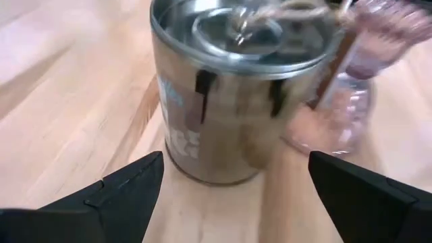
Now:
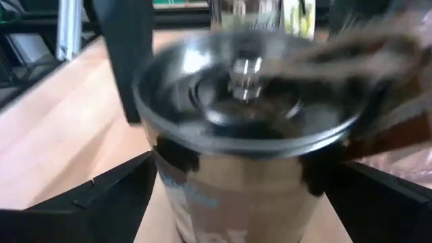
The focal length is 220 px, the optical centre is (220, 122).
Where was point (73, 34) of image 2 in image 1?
out of view
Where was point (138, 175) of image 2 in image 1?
on the gripper
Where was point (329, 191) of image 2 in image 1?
on the gripper
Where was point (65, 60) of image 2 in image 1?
out of view
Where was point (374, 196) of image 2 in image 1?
on the gripper
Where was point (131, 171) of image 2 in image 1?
on the gripper
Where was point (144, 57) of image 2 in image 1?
moved
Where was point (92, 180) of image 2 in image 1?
on the gripper
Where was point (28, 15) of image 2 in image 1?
out of view
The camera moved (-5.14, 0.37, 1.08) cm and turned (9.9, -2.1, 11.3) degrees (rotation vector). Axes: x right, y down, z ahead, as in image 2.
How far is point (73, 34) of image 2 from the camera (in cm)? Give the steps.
Same point in image 1: out of view, so can't triangulate
Estimated depth: about 32.2 cm
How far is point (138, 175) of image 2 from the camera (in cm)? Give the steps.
Same point in image 1: it moves with the camera, so can't triangulate
Estimated depth: about 8.6 cm
